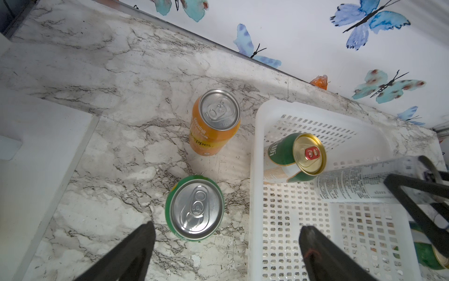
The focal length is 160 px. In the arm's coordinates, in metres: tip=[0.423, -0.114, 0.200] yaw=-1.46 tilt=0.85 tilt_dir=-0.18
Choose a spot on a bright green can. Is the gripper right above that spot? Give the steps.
Bright green can: at (194, 207)
Where the gripper would land: (205, 219)
Offset right in the image ≈ -0.012 m
Offset up in the image ≈ 0.011 m
Image right, in the arm's axes = (cos(yaw), sin(yaw)) = (cos(-1.46), sin(-1.46)) = (0.111, -0.994)
Image up, in the arm's axes = (-sin(yaw), cos(yaw)) = (0.994, 0.111)
Move = offset right × image right + offset up × image up = -0.012 × (0.111, -0.994) + 0.011 × (0.994, 0.111) = (0.010, 0.013) m
Goal = tip + move = (0.423, -0.114) + (0.010, 0.013) = (0.433, -0.101) m
Distance to move = √(0.010² + 0.013²) = 0.016 m
Lined up (within 0.02 m)? 0.016 < 0.02, so yes
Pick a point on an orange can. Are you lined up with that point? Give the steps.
Orange can: at (213, 121)
Where the gripper would land: (205, 219)
Offset right in the image ≈ 0.005 m
Offset up in the image ≈ 0.101 m
Image right, in the arm's axes = (cos(yaw), sin(yaw)) = (cos(-1.46), sin(-1.46)) = (0.111, -0.994)
Image up, in the arm's axes = (-sin(yaw), cos(yaw)) = (0.994, 0.111)
Move = offset right × image right + offset up × image up = 0.005 × (0.111, -0.994) + 0.101 × (0.994, 0.111) = (0.101, 0.006) m
Goal = tip + move = (0.423, -0.114) + (0.101, 0.006) = (0.524, -0.108) m
Distance to move = √(0.101² + 0.006²) = 0.101 m
Lined up (within 0.02 m)? 0.101 ≥ 0.02, so no
